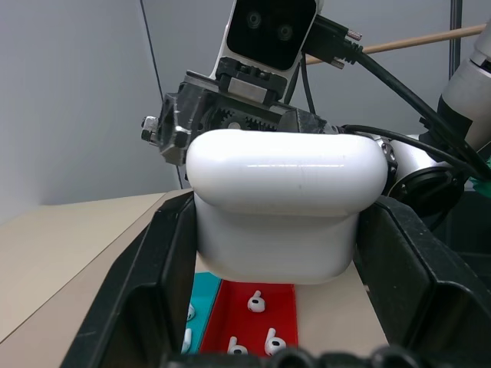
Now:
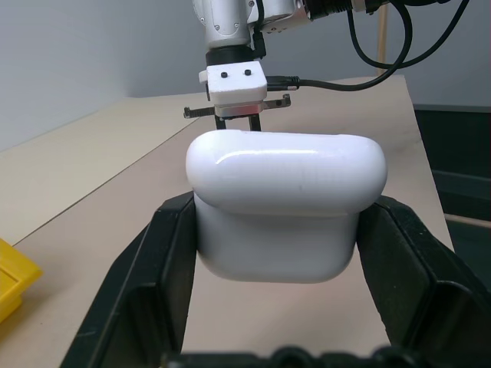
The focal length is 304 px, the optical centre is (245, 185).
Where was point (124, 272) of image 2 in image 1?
on the gripper
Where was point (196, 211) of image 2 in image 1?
on the gripper
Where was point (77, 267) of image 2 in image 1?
out of view
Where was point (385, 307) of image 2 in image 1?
on the gripper
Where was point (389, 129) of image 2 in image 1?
hidden
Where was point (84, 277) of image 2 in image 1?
out of view
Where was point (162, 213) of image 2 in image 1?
on the gripper
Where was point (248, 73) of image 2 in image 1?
moved
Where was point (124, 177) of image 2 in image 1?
[35, 327]
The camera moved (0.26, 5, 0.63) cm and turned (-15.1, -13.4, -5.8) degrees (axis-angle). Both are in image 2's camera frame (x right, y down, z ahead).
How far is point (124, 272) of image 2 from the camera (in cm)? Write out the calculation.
Match in image 1: it moves with the camera, so can't triangulate
Estimated depth ~ 6.4 cm
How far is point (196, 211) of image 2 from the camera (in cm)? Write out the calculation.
Match in image 1: it moves with the camera, so can't triangulate
Estimated depth ~ 8.8 cm
